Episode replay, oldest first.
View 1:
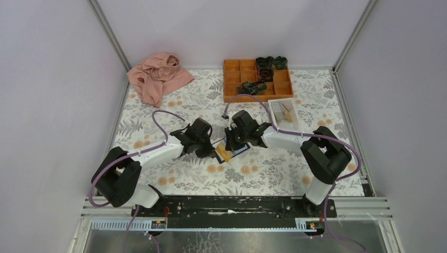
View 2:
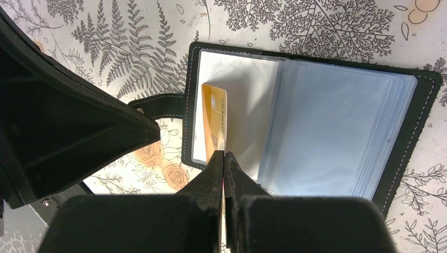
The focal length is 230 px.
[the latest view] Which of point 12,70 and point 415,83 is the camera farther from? Point 415,83
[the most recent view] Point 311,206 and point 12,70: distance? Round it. 0.11 m
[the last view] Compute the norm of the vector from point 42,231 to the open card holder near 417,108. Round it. 0.48 m
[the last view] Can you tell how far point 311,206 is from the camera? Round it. 0.03 m
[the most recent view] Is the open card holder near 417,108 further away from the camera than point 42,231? No
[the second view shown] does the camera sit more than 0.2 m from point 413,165 No
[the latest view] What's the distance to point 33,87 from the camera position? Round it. 0.10 m
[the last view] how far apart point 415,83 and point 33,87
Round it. 0.19 m
